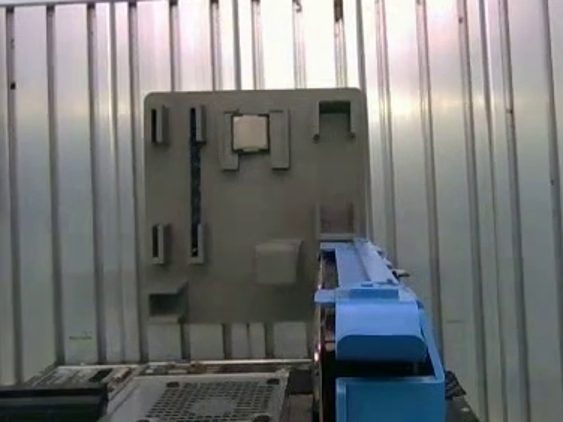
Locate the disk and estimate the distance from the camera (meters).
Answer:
(370, 403), 0.116 meters

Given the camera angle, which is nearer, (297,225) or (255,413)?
(255,413)

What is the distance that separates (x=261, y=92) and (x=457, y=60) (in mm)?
191

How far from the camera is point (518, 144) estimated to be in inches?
21.68

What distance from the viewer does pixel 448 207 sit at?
55.8 centimetres

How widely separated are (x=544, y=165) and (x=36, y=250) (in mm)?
493

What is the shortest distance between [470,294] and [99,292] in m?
0.35

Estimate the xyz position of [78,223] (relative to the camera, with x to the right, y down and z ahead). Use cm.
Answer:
(-19.3, 1.1, 58.6)

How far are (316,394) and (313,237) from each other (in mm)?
427

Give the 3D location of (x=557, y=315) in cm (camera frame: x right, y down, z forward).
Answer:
(26.3, 9.9, 55.3)

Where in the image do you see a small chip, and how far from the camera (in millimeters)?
[247,132], 551 millimeters

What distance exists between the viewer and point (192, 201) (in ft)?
1.83

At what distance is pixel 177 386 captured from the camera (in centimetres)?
49.9

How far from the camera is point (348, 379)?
0.386 ft

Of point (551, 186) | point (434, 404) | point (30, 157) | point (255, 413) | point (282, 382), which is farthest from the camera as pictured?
point (30, 157)

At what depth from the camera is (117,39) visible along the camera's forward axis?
1.895ft

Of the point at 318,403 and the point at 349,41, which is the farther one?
the point at 349,41

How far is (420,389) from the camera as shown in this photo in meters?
0.12

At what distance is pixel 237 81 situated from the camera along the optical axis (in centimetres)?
57.0
